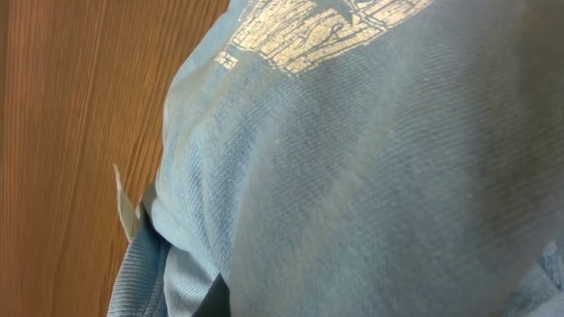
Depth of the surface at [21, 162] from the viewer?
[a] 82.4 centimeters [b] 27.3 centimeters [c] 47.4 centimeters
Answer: c
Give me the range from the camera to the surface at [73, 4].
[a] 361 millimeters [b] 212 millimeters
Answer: a
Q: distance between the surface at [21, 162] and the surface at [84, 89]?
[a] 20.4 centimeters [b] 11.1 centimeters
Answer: a
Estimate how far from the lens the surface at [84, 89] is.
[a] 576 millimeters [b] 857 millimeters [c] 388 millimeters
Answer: c
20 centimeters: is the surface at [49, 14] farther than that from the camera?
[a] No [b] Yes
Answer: b
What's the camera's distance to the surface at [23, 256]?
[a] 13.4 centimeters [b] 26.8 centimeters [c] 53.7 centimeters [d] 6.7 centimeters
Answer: c
